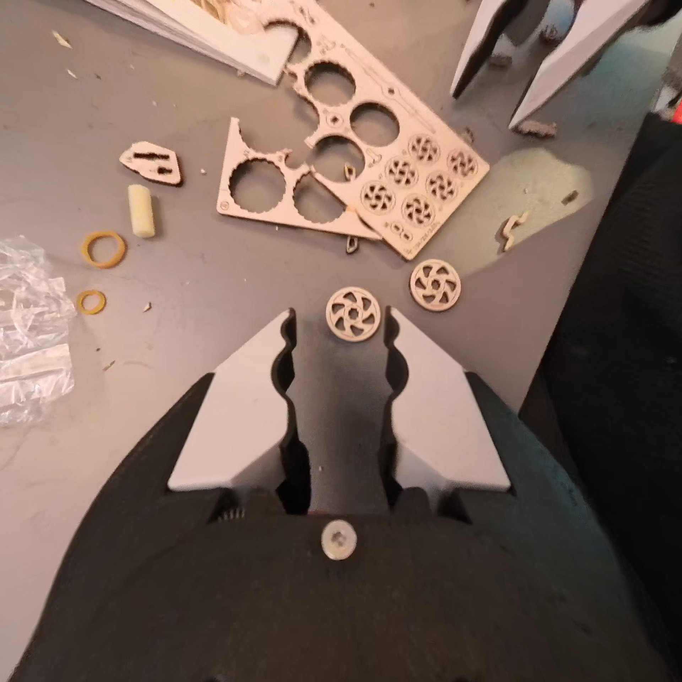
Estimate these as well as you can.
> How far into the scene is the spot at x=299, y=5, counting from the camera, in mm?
Approximately 179 mm
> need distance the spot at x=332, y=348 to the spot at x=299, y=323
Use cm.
Approximately 2.4 cm
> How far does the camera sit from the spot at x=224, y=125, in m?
Approximately 0.171 m
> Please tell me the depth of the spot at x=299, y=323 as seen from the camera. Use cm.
Approximately 16.4 cm
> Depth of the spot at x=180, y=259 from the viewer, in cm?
Approximately 15.9 cm
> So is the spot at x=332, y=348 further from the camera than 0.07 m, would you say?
Yes
